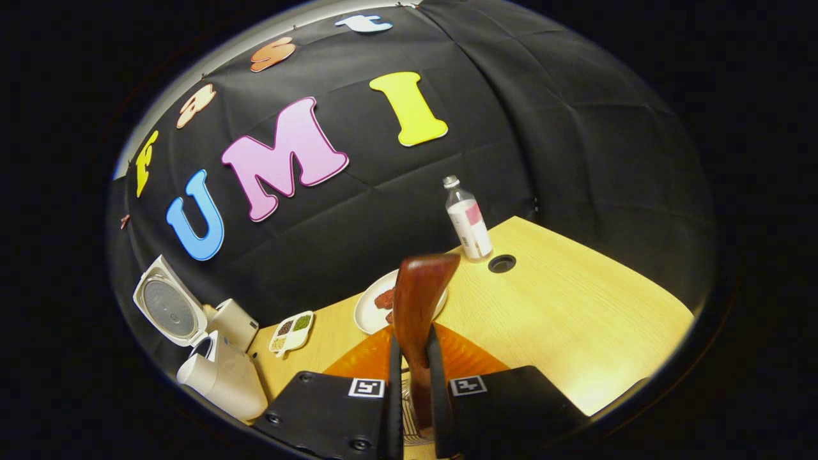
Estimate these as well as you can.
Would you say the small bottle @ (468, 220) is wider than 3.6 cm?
Yes.
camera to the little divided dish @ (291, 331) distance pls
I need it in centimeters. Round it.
43
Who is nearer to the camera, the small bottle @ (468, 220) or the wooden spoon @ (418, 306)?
wooden spoon
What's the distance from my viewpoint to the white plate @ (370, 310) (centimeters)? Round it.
41
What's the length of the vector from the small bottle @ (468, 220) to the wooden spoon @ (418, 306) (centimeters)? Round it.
29
